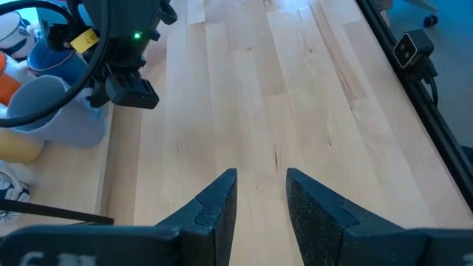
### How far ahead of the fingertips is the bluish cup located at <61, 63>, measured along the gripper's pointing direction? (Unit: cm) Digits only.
26.6

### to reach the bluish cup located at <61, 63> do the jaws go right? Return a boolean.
false

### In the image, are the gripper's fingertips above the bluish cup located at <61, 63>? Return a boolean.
false

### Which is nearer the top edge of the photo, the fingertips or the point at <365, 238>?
the fingertips

